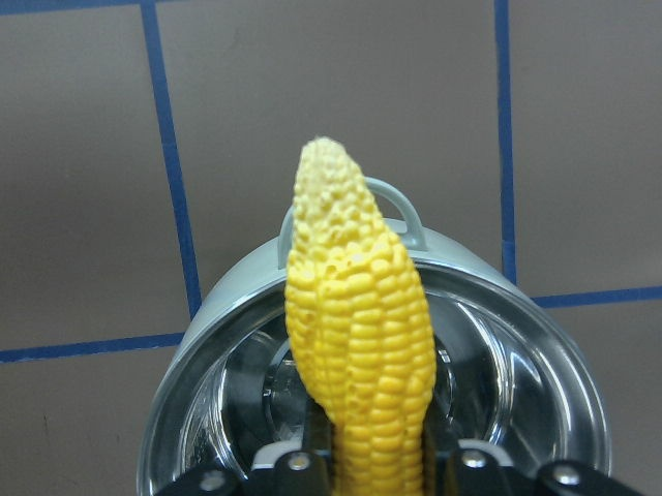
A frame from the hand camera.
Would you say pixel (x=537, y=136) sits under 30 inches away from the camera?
yep
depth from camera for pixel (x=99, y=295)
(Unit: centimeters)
approx. 35.0 centimeters
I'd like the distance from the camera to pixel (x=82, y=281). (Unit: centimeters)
approx. 34.8 centimeters
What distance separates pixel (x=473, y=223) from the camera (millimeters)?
approx. 356 millimeters
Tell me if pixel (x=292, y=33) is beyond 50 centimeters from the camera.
nope
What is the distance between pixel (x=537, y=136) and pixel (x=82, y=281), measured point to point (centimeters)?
approx. 34.7 centimeters
